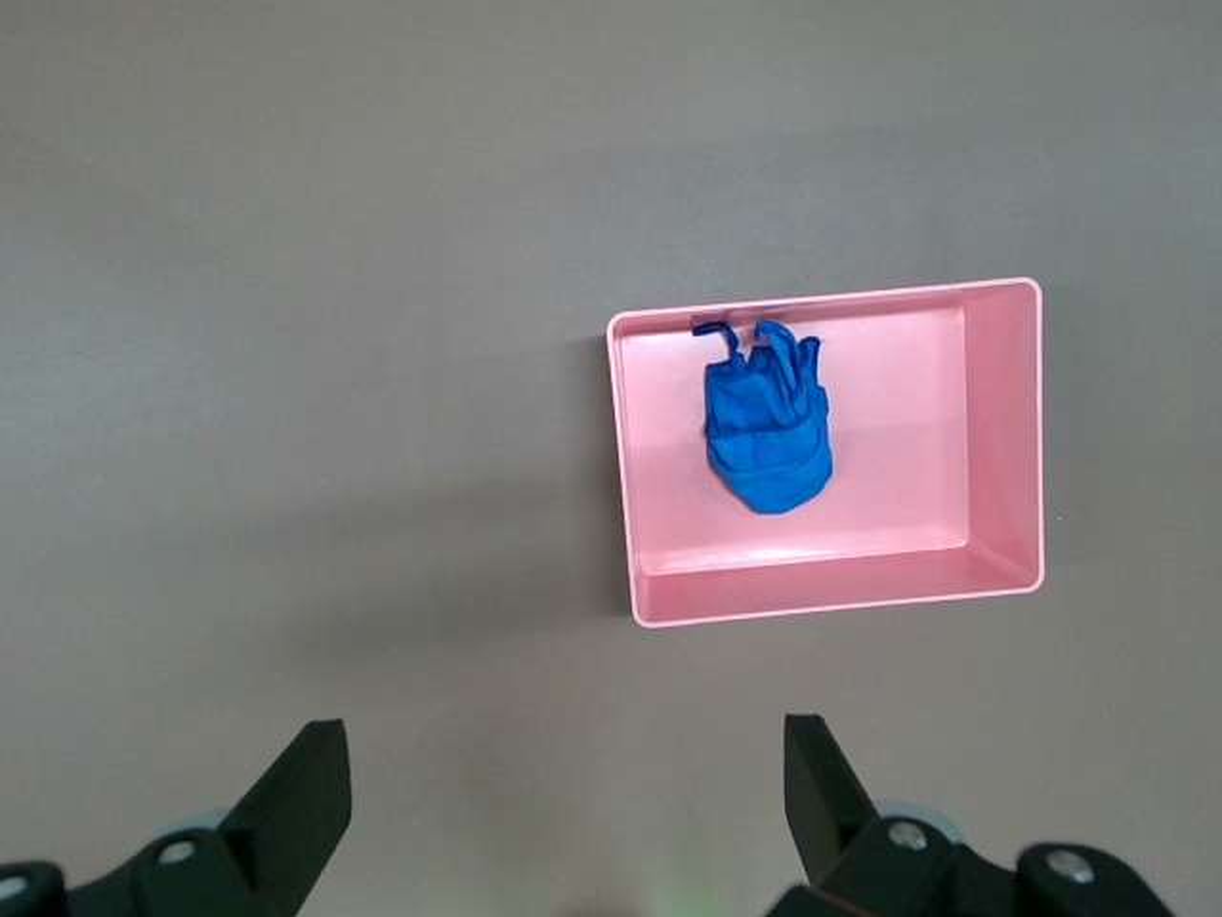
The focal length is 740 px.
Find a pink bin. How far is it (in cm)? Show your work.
Location: (841, 589)
Edge pixels: (622, 471), (1038, 436)
Apparent size = √((1038 − 622)² + (471 − 436)²) = 417 px
Actual size ≈ 33.2 cm
Distance from the camera = focal length × actual size / apparent size = 740 × 33.2 / 417 = 58.9 cm
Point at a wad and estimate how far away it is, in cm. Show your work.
Location: (768, 440)
Edge pixels: (705, 422), (829, 409)
Apparent size = √((829 − 705)² + (422 − 409)²) = 125 px
Actual size ≈ 10.3 cm
Distance from the camera = focal length × actual size / apparent size = 740 × 10.3 / 125 = 61.0 cm
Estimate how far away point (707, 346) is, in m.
0.639
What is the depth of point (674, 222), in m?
0.622
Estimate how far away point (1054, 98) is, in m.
0.608
